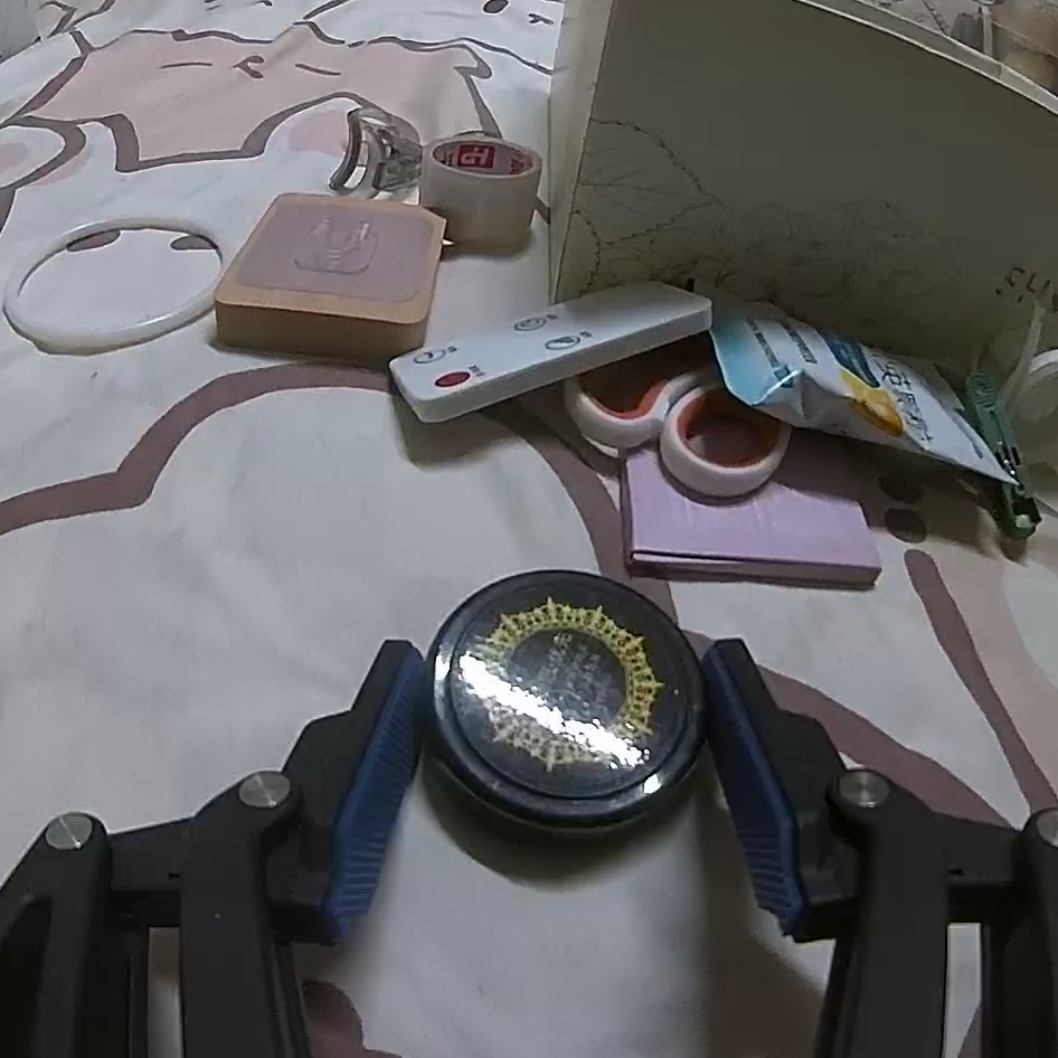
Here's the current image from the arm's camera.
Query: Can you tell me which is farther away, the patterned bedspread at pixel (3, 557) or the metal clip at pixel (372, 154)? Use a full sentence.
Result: Checking the patterned bedspread at pixel (3, 557) against the metal clip at pixel (372, 154), the farther from the camera turns out to be the metal clip.
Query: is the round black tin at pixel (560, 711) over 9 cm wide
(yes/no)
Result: No
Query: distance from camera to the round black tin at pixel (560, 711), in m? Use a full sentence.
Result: The round black tin at pixel (560, 711) lies at roughly 0.104 m from the camera.
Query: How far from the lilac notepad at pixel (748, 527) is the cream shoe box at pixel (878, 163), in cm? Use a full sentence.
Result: Going straight from the cream shoe box at pixel (878, 163) to the lilac notepad at pixel (748, 527) covers 11.5 cm.
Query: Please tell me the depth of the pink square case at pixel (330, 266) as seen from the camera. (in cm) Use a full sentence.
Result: The pink square case at pixel (330, 266) appears at a camera distance of 18.9 cm.
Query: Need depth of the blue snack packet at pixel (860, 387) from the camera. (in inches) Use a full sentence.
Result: Looking through the camera, the blue snack packet at pixel (860, 387) is about 6.5 in away.
